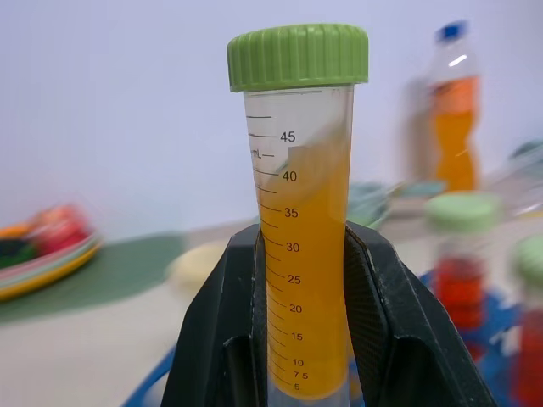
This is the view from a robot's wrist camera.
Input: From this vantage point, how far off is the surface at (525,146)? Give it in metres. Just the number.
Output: 0.577
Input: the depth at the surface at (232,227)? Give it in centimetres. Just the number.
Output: 56.9
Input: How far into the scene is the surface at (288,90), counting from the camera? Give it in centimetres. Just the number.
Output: 7.0
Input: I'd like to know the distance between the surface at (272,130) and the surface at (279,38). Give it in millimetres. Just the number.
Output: 19
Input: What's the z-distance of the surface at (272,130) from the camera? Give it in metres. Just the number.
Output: 0.076
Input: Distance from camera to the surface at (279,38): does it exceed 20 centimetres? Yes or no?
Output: no
